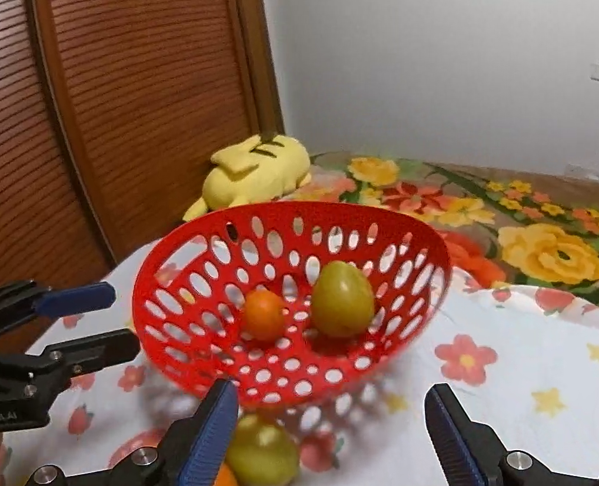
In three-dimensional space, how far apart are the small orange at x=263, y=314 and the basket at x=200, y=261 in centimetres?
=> 8.1
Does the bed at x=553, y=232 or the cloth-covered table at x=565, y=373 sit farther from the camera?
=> bed
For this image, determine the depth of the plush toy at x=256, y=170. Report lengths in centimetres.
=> 107.9
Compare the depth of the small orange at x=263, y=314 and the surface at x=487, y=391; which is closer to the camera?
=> surface at x=487, y=391
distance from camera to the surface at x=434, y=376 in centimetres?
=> 26.5
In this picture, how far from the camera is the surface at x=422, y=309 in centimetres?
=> 24.1
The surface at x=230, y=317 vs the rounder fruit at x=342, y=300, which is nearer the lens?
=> rounder fruit at x=342, y=300
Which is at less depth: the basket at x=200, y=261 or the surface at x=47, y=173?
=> basket at x=200, y=261
